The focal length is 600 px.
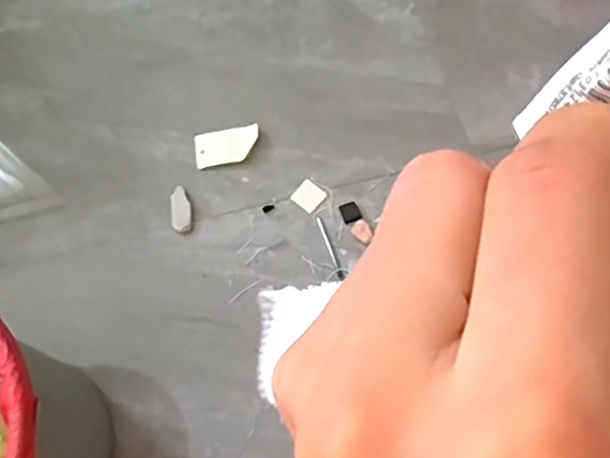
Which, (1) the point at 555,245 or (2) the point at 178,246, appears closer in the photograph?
(1) the point at 555,245

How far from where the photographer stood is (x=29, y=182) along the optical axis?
2.598ft

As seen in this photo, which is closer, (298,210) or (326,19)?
(298,210)

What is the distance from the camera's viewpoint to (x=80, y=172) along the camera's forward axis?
31.41 inches

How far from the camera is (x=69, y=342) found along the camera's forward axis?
0.692 meters

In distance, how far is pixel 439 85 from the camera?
836 mm

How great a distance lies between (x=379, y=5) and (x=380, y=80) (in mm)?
127

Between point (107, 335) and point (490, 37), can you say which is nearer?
point (107, 335)

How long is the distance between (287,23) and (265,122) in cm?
16.1

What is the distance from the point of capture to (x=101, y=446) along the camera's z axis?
0.668m

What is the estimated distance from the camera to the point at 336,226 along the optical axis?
0.751 m

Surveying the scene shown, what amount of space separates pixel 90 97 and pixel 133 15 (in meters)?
0.145

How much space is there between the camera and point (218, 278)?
72.8 centimetres

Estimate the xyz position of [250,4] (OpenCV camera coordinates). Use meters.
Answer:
(-0.078, -0.324, 0.864)

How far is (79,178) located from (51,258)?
115mm

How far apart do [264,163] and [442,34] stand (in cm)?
32.3

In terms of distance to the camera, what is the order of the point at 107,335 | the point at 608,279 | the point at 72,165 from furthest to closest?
the point at 72,165, the point at 107,335, the point at 608,279

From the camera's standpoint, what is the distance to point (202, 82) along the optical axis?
0.823 m

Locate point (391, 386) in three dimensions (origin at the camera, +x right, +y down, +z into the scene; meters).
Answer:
(0.011, 0.021, 0.078)

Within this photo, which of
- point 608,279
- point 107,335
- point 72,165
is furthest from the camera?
point 72,165

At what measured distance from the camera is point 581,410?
66 millimetres

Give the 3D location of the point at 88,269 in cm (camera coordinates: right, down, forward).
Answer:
(-26.9, 5.0, 74.1)
